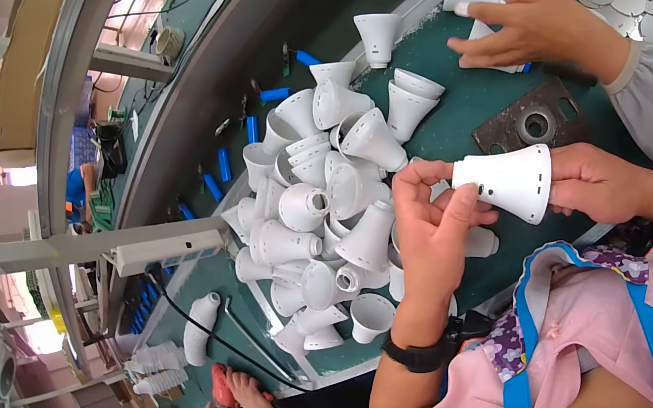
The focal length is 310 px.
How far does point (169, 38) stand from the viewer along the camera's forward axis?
68.2 cm

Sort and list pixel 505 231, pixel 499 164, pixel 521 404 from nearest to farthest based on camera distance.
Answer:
pixel 521 404
pixel 499 164
pixel 505 231

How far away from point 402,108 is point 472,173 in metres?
0.160

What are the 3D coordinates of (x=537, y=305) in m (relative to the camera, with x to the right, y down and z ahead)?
(0.173, 0.093, 0.210)

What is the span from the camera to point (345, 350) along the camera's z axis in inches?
19.29

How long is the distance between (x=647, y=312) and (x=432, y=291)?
169 millimetres

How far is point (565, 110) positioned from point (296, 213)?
0.358m

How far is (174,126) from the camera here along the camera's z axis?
2.077 feet

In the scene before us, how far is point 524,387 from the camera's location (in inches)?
6.22

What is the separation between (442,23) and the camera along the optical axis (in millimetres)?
345

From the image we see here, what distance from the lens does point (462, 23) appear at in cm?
32.9

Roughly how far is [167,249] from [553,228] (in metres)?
0.587

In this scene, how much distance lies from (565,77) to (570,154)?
17.8cm

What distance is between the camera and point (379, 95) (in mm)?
413

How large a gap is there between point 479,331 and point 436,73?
315 mm

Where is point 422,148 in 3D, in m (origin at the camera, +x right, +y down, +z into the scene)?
(0.123, -0.071, 0.383)

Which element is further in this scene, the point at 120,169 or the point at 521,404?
the point at 120,169

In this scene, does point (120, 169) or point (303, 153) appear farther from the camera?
point (120, 169)

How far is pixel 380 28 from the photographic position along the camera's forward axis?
34.9cm

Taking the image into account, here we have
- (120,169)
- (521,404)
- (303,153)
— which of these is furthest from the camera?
(120,169)

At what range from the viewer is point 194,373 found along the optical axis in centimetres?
90.4

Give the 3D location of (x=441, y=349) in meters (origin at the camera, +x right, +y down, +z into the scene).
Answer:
(0.103, 0.144, 0.262)

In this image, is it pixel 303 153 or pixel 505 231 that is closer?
pixel 505 231
